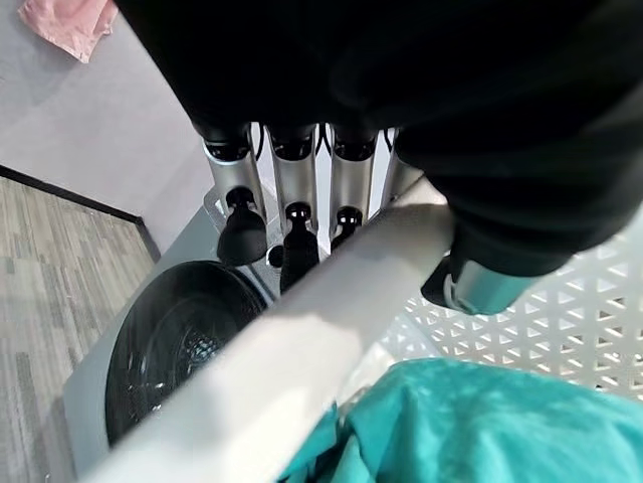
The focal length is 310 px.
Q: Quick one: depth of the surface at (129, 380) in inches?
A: Approximately 22.8 in.
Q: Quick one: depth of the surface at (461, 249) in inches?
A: Approximately 3.2 in.
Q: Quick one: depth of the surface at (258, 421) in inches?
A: Approximately 2.5 in.
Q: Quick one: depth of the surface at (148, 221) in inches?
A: Approximately 62.6 in.
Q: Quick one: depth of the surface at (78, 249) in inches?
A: Approximately 50.2 in.
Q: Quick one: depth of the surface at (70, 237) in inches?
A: Approximately 50.8 in.
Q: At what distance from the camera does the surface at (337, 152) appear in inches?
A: Approximately 4.8 in.
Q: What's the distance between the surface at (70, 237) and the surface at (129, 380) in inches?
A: Approximately 40.9 in.
